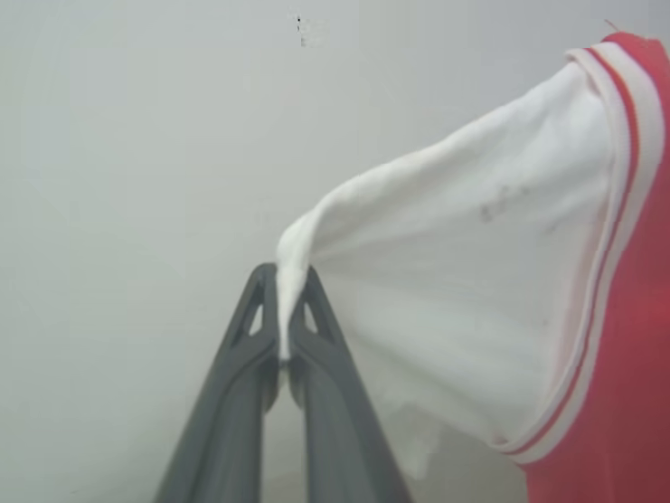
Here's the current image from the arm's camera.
Q: Estimate depth: point x=61, y=253.
A: 55 centimetres
Q: In this picture, how far from the camera is point x=87, y=459?
A: 62 centimetres
Q: I'd like the distance from the camera to point x=318, y=137.
A: 60 centimetres
